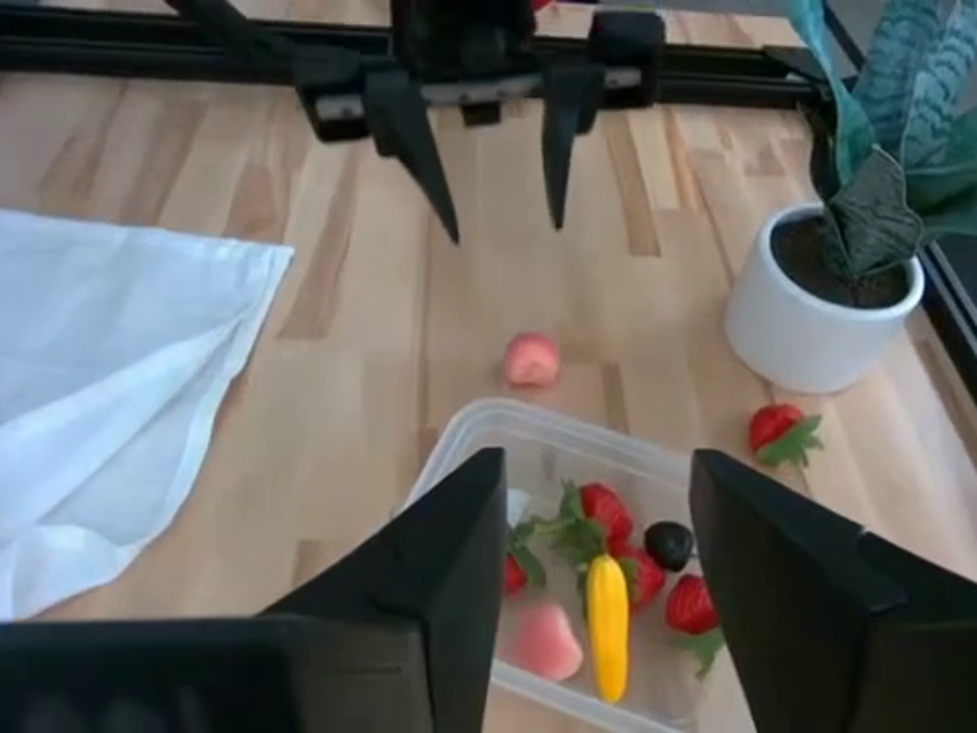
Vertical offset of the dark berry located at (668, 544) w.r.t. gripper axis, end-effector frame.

14 cm down

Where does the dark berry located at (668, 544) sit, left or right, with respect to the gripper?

right

